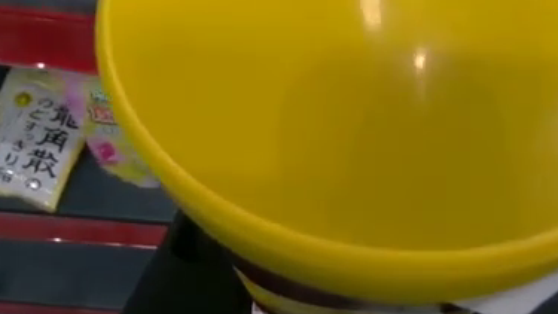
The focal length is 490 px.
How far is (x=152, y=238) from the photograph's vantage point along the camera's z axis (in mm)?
684

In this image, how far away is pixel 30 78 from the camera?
0.711m

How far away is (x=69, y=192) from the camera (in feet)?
2.213

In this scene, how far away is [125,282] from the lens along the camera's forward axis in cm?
101.0

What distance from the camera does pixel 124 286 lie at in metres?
1.008

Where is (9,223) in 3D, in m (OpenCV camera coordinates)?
(-0.360, 0.089, 0.674)

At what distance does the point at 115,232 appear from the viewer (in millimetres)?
682

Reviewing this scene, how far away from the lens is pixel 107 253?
1.023 meters

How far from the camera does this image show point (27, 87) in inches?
27.69

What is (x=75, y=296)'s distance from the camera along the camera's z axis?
99.2cm
